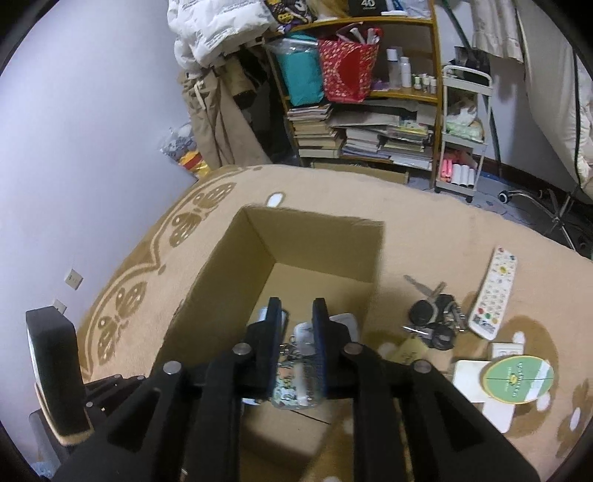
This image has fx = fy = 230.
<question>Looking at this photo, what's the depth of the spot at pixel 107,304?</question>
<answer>Close to 355 millimeters.</answer>
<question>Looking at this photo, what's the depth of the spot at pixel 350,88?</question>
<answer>Close to 655 millimeters.</answer>
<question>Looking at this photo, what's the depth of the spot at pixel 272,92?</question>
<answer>Close to 939 millimeters.</answer>
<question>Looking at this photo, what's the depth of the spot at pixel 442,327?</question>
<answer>Close to 202 millimeters.</answer>
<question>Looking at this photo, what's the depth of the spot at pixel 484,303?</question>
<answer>Close to 186 millimeters.</answer>
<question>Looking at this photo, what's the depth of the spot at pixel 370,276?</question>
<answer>Close to 244 millimeters.</answer>
